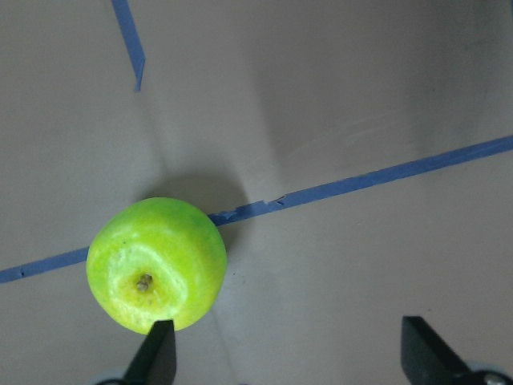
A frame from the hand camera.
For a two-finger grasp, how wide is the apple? roughly 8.0 cm
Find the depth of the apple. Close to 21.0 cm.
